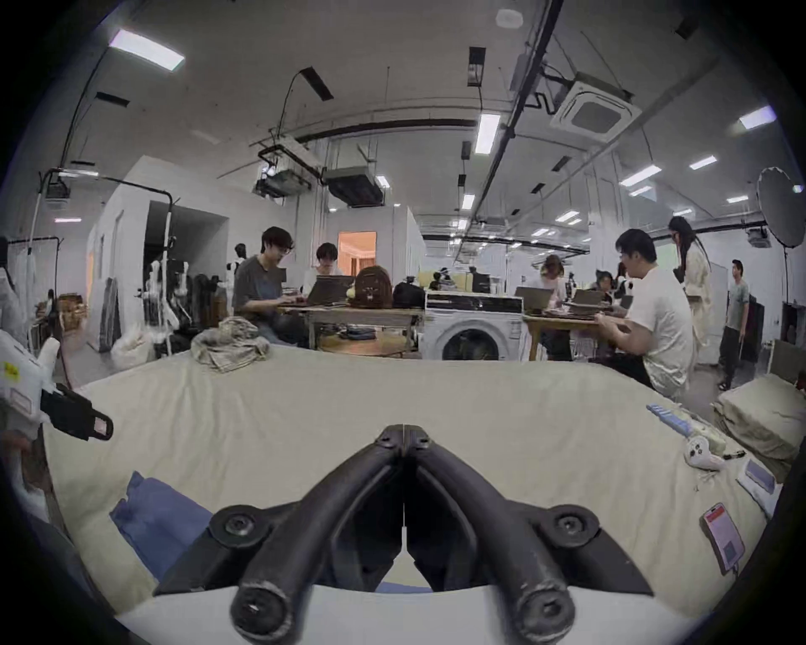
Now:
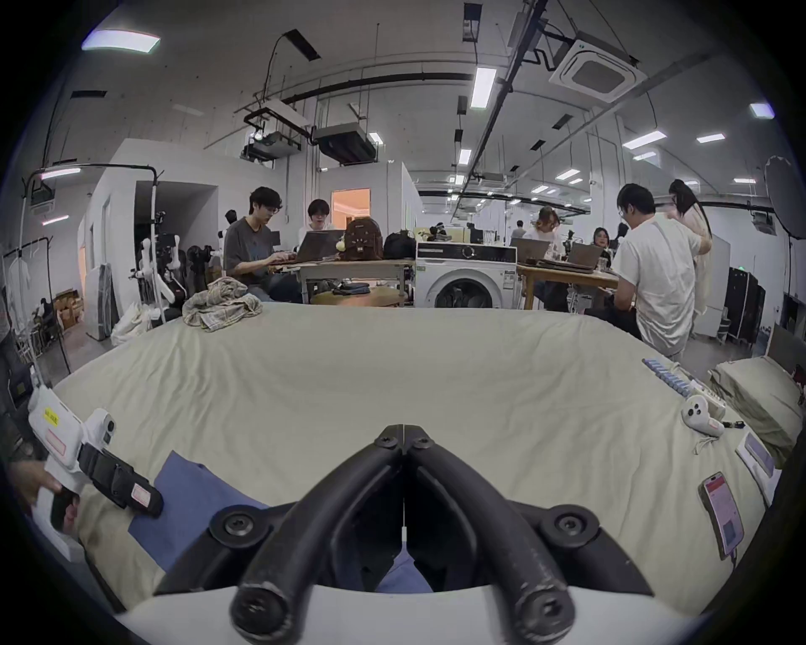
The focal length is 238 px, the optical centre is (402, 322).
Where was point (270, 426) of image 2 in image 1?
[296, 483]
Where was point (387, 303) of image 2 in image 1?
[395, 350]
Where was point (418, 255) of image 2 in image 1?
[427, 305]
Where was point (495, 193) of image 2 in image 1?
[496, 237]
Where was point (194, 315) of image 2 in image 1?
[203, 353]
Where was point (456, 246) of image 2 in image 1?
[464, 297]
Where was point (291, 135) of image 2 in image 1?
[302, 174]
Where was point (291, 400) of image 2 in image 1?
[314, 457]
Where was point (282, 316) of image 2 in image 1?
[293, 361]
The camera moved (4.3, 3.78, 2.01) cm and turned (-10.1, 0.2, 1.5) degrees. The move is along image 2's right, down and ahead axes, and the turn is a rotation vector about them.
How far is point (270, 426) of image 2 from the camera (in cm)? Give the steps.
In image 1: (296, 483)
Lens distortion: too large to triangulate
Estimated depth: about 30.5 cm
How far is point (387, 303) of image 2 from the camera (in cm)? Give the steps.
In image 1: (395, 350)
Lens distortion: small
With the camera's turn undone = (395, 350) rotated by (10.1, -0.2, -1.5) degrees = (394, 308)
Shift in x = 394 - 387 = 7 px, too small to triangulate
Estimated depth: about 164.4 cm
